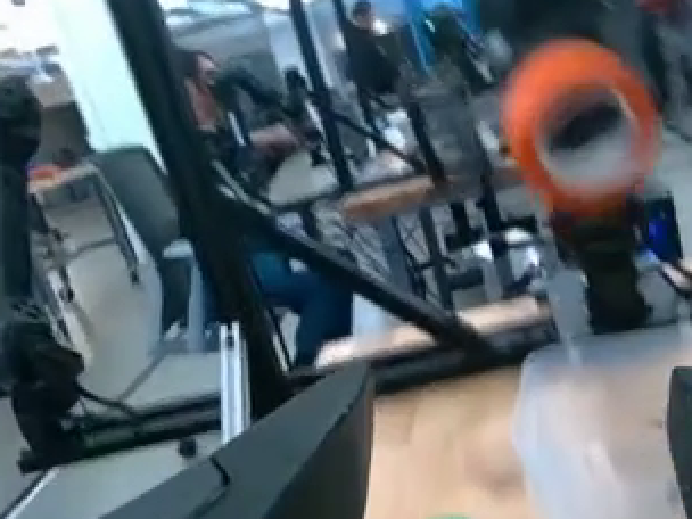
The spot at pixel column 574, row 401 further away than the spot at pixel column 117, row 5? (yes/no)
No
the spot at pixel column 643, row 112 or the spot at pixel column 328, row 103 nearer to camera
The spot at pixel column 643, row 112
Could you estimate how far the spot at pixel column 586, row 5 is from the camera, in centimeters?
About 37.8 centimetres
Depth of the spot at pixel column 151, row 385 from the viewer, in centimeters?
About 351.7 centimetres
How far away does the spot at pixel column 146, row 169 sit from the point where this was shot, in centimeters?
About 251.0 centimetres
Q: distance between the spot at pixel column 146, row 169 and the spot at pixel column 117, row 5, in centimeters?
About 186.5 centimetres
